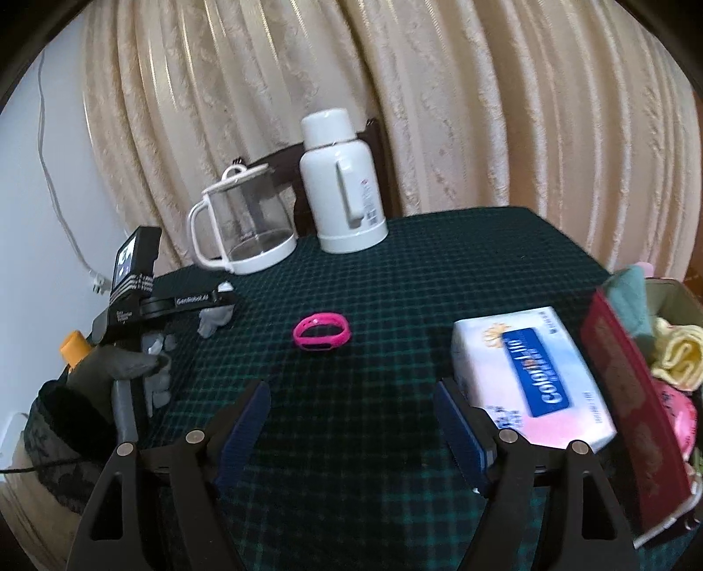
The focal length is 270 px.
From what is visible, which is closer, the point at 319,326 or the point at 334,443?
the point at 334,443

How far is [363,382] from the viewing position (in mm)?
235

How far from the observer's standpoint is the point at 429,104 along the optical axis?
0.506 m

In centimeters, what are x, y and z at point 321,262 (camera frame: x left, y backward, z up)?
(5.3, -44.3, 7.8)

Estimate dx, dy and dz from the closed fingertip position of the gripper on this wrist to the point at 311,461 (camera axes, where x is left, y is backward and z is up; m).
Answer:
(0.033, -0.053, -0.079)

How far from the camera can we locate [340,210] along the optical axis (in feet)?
1.346

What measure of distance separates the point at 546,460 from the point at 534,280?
11.75 inches

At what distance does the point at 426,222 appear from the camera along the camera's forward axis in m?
0.489

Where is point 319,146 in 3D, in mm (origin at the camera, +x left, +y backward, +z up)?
(53, -367, 256)

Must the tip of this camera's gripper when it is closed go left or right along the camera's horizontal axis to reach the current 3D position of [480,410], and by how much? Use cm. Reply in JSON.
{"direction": "right", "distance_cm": 4.3}

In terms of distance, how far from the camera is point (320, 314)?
30.9cm

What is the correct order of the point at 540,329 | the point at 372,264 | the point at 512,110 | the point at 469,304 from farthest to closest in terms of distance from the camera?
1. the point at 512,110
2. the point at 372,264
3. the point at 469,304
4. the point at 540,329

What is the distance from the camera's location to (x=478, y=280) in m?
0.314

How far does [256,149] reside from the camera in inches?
23.98

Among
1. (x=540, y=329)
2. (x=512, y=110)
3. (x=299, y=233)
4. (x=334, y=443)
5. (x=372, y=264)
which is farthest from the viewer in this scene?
(x=299, y=233)

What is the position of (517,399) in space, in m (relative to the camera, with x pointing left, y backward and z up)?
(-0.097, -0.133, -0.053)

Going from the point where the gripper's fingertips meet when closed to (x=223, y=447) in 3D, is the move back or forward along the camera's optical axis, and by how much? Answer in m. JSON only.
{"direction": "back", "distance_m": 0.063}

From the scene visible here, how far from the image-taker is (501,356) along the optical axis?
0.160 m

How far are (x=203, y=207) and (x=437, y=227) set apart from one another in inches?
16.75

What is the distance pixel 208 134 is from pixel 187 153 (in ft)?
0.317

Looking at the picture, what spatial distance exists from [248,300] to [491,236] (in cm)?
40.5

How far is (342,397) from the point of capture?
226mm

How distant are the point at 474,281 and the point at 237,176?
400 mm

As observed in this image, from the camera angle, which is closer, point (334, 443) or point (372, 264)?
point (334, 443)

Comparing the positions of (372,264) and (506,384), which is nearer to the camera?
(506,384)

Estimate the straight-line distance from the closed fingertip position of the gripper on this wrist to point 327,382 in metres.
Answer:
0.120

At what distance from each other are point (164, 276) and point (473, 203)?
0.874m
